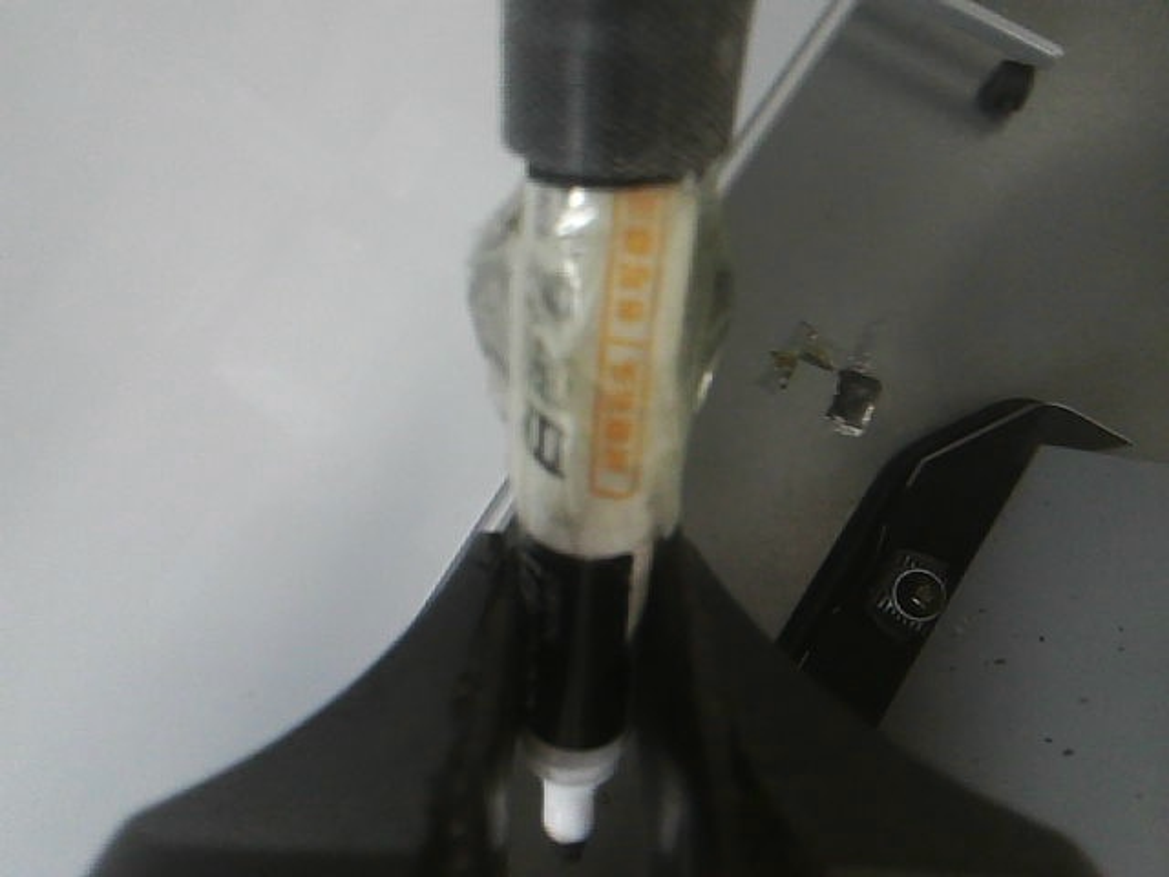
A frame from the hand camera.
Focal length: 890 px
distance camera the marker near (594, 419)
About 3.6 in
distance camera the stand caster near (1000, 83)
About 42.0 in
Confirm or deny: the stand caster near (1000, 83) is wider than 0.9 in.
Yes
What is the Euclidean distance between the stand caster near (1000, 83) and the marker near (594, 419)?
About 45.4 in
